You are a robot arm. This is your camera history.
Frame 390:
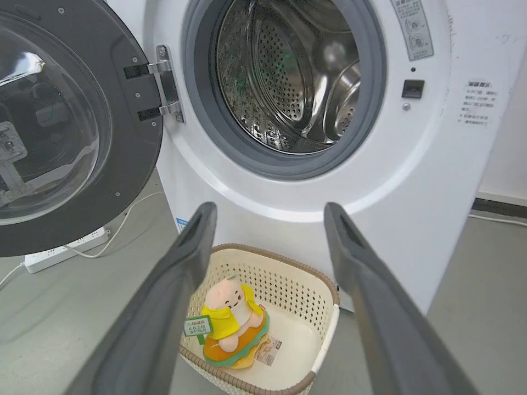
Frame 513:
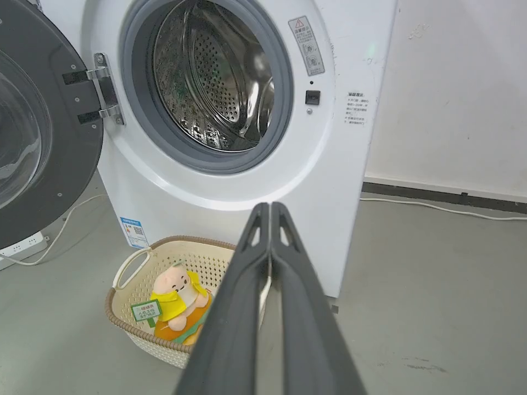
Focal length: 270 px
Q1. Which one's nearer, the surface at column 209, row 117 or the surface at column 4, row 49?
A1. The surface at column 4, row 49

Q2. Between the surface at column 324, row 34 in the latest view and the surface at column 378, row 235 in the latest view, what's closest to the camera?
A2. The surface at column 324, row 34 in the latest view

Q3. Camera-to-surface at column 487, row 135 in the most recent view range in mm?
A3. About 822 mm

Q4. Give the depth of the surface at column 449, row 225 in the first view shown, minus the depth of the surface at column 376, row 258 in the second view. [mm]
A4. -411 mm

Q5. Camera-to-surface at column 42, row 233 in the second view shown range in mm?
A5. About 918 mm

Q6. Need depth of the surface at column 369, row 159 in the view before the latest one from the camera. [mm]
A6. About 398 mm

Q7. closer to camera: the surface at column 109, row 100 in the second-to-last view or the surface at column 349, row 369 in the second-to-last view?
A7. The surface at column 109, row 100 in the second-to-last view

